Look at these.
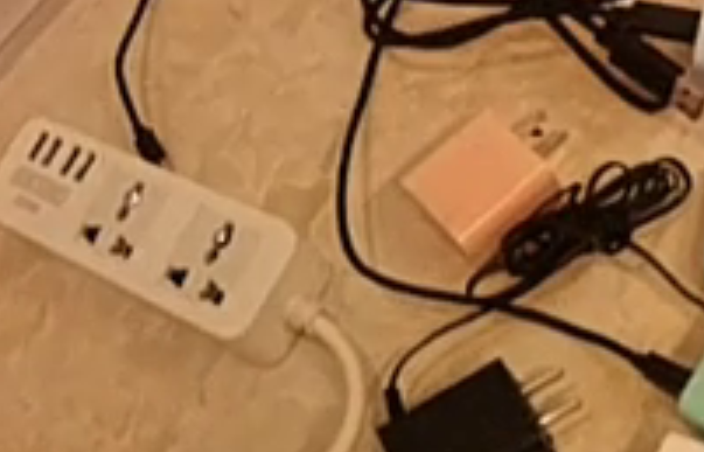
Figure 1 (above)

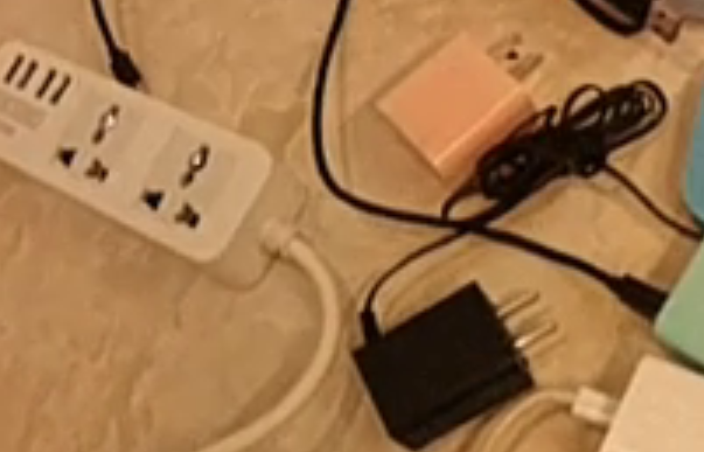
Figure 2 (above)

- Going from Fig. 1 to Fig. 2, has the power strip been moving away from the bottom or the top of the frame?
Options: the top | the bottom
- the bottom
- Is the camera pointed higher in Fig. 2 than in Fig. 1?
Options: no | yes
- no
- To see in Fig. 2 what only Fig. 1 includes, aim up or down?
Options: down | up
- up
